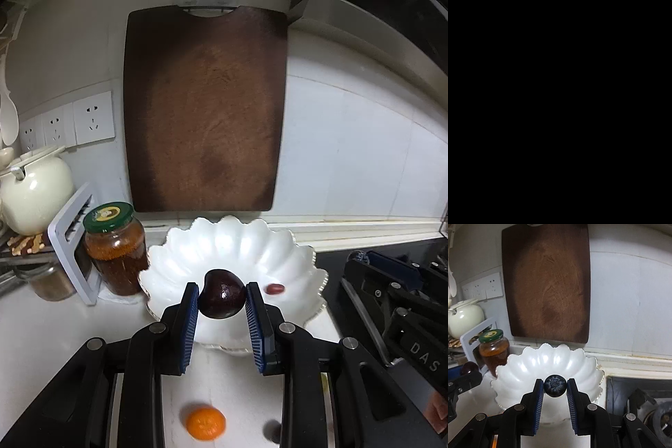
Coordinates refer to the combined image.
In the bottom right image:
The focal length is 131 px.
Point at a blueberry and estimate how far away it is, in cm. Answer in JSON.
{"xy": [555, 385], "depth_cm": 11.7}
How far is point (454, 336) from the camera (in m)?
0.367
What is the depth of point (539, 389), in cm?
10.1
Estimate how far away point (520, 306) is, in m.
0.384
